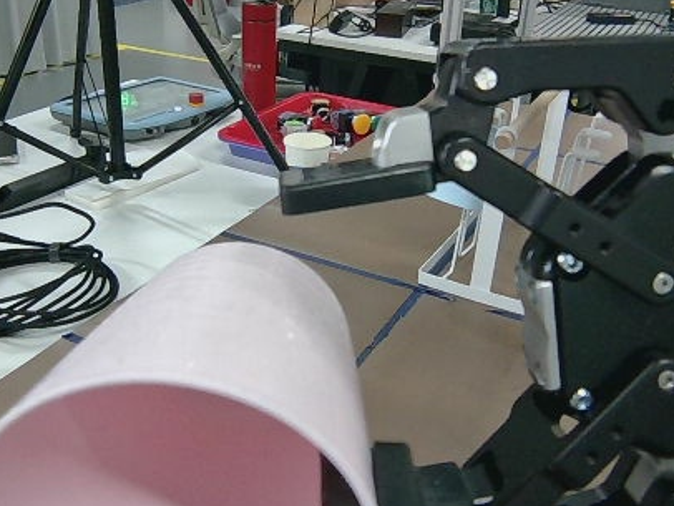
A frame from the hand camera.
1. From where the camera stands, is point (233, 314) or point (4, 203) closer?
Point (233, 314).
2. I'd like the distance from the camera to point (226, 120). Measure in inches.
57.1 inches.
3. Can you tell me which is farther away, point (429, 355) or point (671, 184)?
Point (429, 355).
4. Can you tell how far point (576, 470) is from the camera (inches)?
7.9 inches.
